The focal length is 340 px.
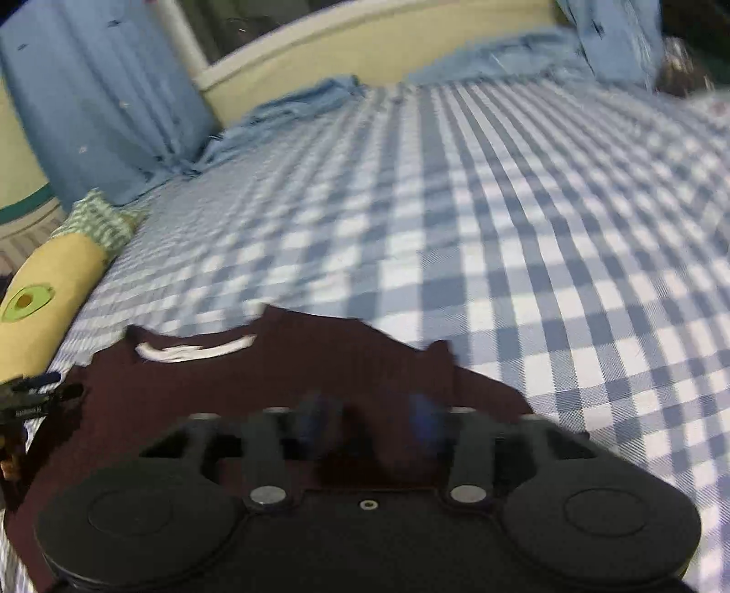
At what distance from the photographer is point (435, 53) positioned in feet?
2.496

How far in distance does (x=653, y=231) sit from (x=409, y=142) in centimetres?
36.1

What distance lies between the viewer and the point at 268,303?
0.298 meters

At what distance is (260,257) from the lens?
0.363 meters

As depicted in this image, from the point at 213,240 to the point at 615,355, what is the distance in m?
0.493

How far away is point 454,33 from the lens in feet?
2.307

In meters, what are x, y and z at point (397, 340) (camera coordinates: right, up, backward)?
(0.017, -0.016, -0.216)

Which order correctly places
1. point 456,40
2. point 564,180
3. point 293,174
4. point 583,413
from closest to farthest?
point 583,413 → point 564,180 → point 293,174 → point 456,40

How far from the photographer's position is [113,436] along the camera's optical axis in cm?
24.6

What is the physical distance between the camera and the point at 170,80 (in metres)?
0.718

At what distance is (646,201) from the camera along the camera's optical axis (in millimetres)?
223

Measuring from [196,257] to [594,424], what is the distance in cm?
49.3

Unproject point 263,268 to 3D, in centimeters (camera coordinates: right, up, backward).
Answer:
(-11.2, 4.8, -34.4)

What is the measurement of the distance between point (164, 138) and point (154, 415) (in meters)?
0.968

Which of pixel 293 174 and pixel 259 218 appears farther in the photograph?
pixel 293 174

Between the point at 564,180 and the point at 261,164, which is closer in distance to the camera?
the point at 564,180

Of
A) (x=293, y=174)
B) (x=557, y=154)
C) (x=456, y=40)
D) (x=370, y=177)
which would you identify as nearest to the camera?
(x=557, y=154)

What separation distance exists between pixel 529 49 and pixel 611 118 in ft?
1.399

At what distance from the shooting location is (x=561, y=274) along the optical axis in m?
0.209

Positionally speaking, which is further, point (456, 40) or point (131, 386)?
point (456, 40)

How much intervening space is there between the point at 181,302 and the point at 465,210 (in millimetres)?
333

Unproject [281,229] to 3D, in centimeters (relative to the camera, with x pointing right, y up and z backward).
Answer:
(-10.7, 10.3, -39.2)

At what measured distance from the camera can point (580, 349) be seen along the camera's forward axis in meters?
0.170
